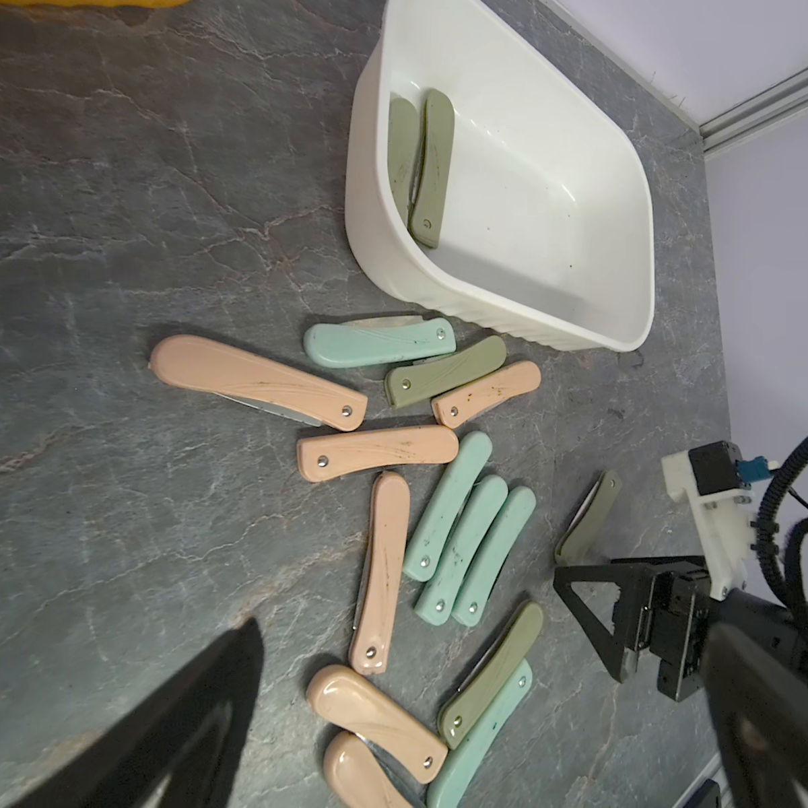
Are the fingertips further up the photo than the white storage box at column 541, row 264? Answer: no
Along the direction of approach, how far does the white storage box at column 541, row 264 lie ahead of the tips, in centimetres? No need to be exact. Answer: approx. 32 centimeters
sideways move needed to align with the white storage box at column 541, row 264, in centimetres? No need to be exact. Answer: right 6 centimeters
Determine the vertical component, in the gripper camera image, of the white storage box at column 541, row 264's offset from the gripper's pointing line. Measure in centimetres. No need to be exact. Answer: up 1 centimeter
